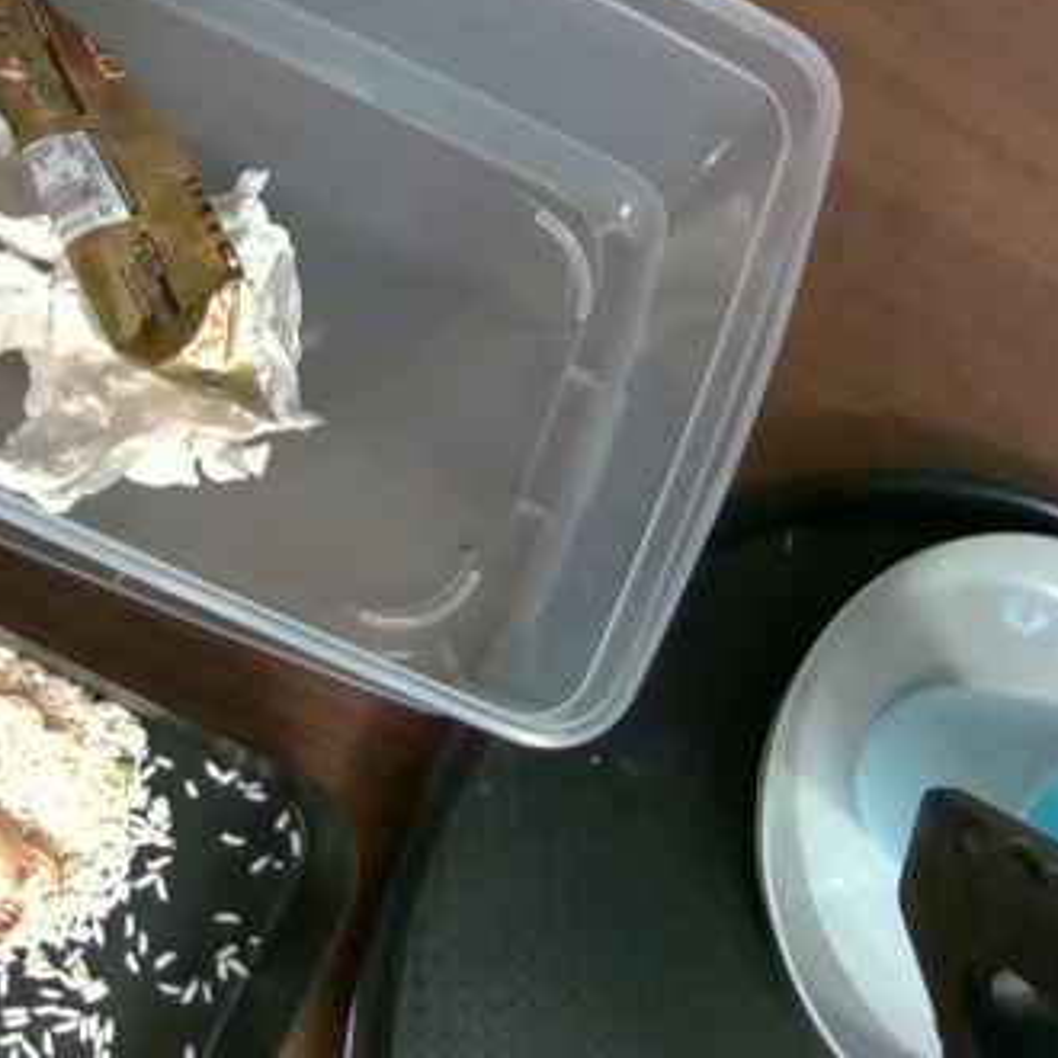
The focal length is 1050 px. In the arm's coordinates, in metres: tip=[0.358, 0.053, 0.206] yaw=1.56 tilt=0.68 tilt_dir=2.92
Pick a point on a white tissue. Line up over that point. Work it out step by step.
White tissue: pixel (139, 428)
Going straight down, the gripper lands at: (280, 749)
Error right in the picture ~ -0.040 m
Error up in the picture ~ 0.082 m
Picture right, in the arm's axes = (cos(yaw), sin(yaw)) = (cos(1.56), sin(1.56)) = (0.011, 1.000)
Picture up, in the arm's axes = (-sin(yaw), cos(yaw)) = (-1.000, 0.011)
Move = error right * picture right + error up * picture up = -0.040 * (0.011, 1.000) + 0.082 * (-1.000, 0.011) = (-0.082, -0.039) m
Target = tip + move = (0.358, 0.053) + (-0.082, -0.039) = (0.276, 0.014) m
Distance to move = sqrt((-0.082)**2 + (-0.039)**2) = 0.091 m
Already lined up (within 0.02 m)? 0.091 >= 0.02, so no
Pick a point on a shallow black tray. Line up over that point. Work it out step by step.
Shallow black tray: pixel (575, 944)
Going straight down, the gripper lands at: (280, 749)
Error right in the picture ~ 0.089 m
Error up in the picture ~ -0.056 m
Picture right, in the arm's axes = (cos(yaw), sin(yaw)) = (cos(1.56), sin(1.56)) = (0.011, 1.000)
Picture up, in the arm's axes = (-sin(yaw), cos(yaw)) = (-1.000, 0.011)
Move = error right * picture right + error up * picture up = 0.089 * (0.011, 1.000) + (-0.056) * (-1.000, 0.011) = (0.057, 0.088) m
Target = tip + move = (0.358, 0.053) + (0.057, 0.088) = (0.415, 0.141) m
Distance to move = sqrt(0.057**2 + 0.088**2) = 0.105 m
Already lined up (within 0.02 m)? 0.105 >= 0.02, so no
